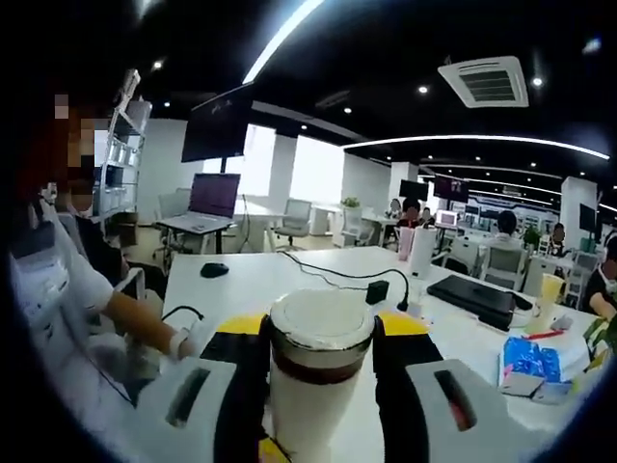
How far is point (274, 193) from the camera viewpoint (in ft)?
15.834

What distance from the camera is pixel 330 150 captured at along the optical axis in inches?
219.11

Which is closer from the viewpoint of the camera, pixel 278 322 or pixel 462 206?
pixel 278 322

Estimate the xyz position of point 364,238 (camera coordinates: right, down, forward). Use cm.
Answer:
(81.4, 24.9, 355.8)

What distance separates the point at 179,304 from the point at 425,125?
4.501 meters

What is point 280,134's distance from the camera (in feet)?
15.446

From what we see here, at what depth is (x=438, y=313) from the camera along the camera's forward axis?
1.570ft

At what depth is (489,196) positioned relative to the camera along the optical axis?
4342 millimetres

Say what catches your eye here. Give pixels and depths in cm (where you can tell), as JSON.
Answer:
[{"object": "cup lid", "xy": [320, 333], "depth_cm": 8.7}, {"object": "blue tissue pack", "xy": [528, 365]}, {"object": "flat black laptop", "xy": [477, 293], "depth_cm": 53.1}]

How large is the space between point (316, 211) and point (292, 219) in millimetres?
1482

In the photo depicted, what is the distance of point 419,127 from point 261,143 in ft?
11.824

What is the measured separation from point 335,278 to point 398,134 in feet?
15.138

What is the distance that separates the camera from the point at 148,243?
250.5 centimetres

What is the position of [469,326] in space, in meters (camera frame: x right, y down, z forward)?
(0.414, 0.280, 0.391)

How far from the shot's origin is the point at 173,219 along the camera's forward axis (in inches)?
32.41

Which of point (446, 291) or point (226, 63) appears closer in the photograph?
point (446, 291)

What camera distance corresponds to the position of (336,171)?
18.935ft

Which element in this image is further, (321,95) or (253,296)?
(321,95)
